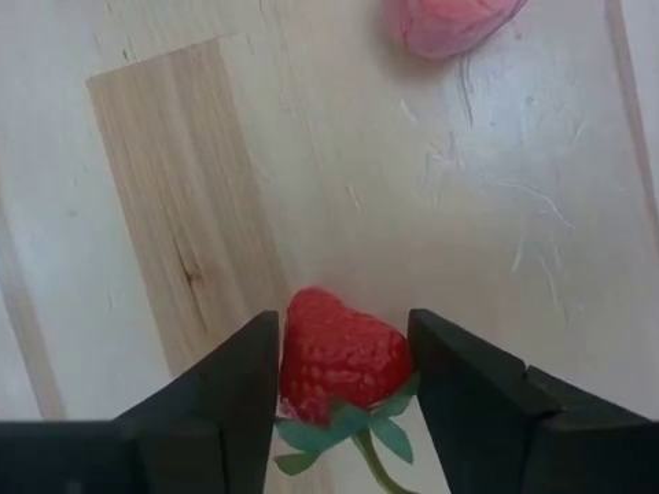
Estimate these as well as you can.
Query: What is the distance between the red strawberry @ (x=341, y=364) and pixel (x=437, y=243), measured point to point? Tell me briefly.
Result: The distance from the red strawberry @ (x=341, y=364) to pixel (x=437, y=243) is 4.3 cm.
Query: Quick check: how far is pixel (x=618, y=44) from pixel (x=50, y=74)? Tell me briefly.
Result: In the real scene, pixel (x=618, y=44) and pixel (x=50, y=74) are separated by 14.6 cm, point to point.
Query: How far from the camera would you say pixel (x=618, y=44) is? Tell me briefly.
Result: The estimated depth of pixel (x=618, y=44) from the camera is 11.1 cm.
Query: Which one's nearer, pixel (x=652, y=382) or pixel (x=3, y=428)? Tell me briefly.
Result: Weighing pixel (x=652, y=382) against pixel (x=3, y=428) for camera distance, the nearer is pixel (x=3, y=428).
Query: Can you tell how far pixel (x=191, y=402) is from the camera? Tell me briefly.
Result: In camera coordinates, pixel (x=191, y=402) has a depth of 6.2 cm.
Query: Where along the depth axis is the red strawberry @ (x=341, y=364), counting from the camera? Tell me briefly.
Result: Looking through the camera, the red strawberry @ (x=341, y=364) is about 9.5 cm away.
